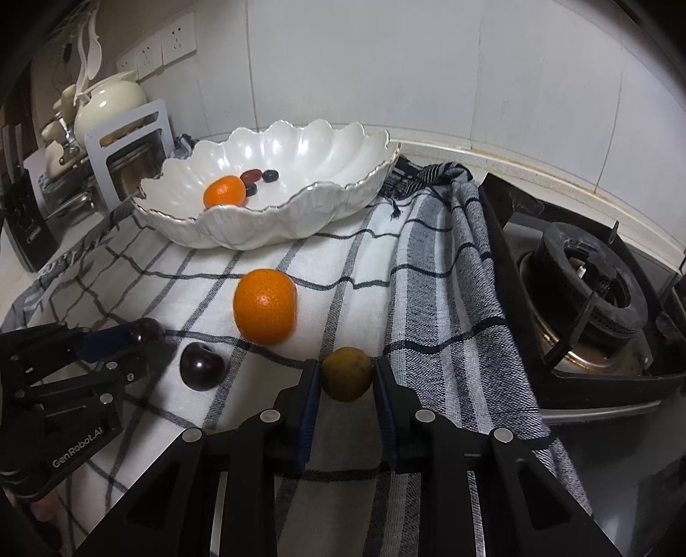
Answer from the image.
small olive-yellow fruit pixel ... (346,374)
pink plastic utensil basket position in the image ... No pink plastic utensil basket in view.
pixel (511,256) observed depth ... 0.139 metres.
